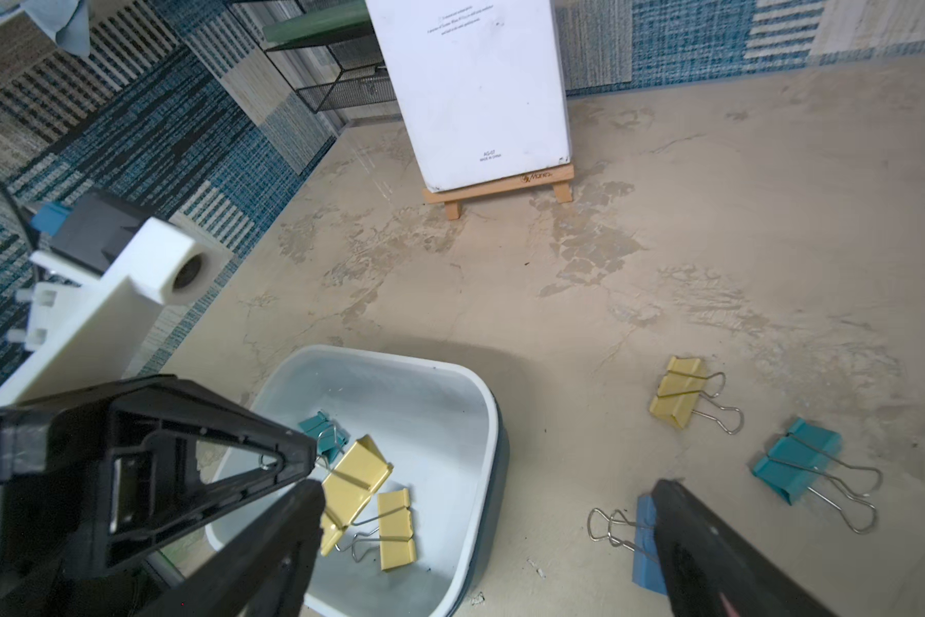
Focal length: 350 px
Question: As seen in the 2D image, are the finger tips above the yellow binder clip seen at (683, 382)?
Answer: No.

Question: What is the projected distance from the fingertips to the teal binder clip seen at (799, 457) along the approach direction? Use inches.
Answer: It's 4.1 in.

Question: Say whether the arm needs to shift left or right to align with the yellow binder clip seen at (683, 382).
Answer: Right.

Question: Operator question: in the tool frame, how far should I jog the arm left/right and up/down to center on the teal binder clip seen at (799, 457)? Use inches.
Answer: Move 8.2 in right and 4.0 in down.

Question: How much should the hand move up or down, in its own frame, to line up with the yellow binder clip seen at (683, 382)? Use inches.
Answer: Shift 3.4 in down.

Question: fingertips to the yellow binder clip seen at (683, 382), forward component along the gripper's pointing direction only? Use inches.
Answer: About 6.4 in along the axis.

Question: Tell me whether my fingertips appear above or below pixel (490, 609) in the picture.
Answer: In the picture, the fingertips are above pixel (490, 609).

